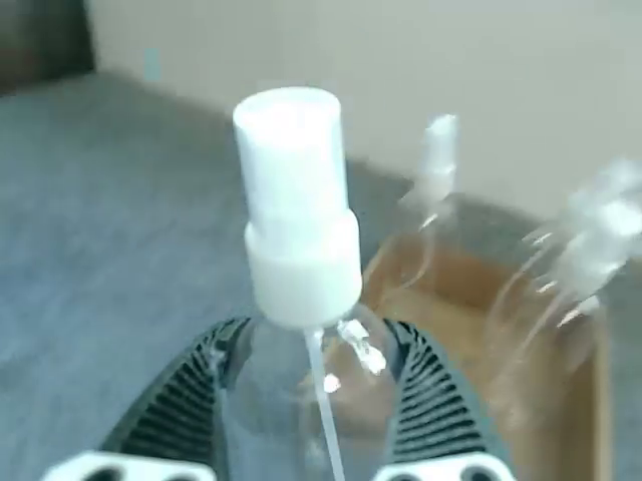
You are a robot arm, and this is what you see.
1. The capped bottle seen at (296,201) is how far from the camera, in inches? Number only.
2.9
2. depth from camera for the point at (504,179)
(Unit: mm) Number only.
450
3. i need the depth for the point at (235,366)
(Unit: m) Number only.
0.100
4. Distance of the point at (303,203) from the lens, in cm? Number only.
7.4
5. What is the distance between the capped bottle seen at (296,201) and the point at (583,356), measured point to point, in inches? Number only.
11.3
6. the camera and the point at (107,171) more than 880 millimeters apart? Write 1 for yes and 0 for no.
0
